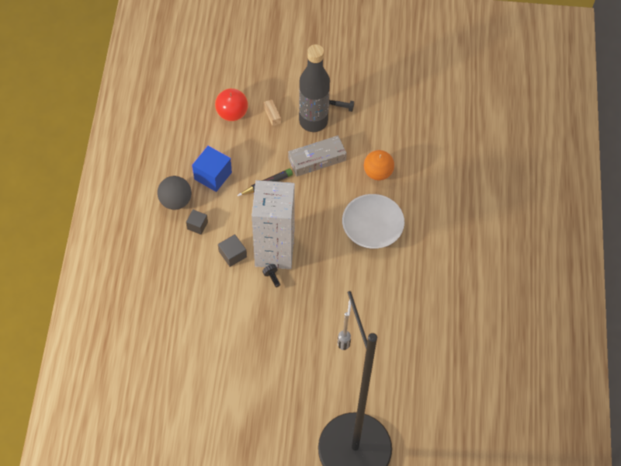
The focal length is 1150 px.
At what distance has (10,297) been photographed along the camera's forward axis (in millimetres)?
3003

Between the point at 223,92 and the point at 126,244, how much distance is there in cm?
37.0

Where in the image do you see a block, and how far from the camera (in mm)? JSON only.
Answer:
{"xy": [196, 221], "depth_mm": 2199}

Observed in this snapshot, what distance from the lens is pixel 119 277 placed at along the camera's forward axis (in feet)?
7.13

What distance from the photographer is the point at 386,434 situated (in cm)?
202.1

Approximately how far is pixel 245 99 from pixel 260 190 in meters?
0.34

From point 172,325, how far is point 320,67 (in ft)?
1.84

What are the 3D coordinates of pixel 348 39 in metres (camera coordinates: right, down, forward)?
(0.081, -0.413, 2.450)

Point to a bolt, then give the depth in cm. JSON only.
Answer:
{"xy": [271, 273], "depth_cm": 216.3}

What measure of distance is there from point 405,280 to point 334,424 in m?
0.32

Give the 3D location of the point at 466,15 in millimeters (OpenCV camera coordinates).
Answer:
(340, -471, 2486)

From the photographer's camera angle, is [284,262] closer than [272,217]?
No

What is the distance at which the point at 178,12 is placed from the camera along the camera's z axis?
2.48 metres

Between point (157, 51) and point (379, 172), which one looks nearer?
point (379, 172)

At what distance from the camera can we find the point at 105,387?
81.47 inches

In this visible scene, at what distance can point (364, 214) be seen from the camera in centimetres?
224.3

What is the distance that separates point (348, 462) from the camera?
199.6 cm

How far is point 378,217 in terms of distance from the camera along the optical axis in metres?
2.24
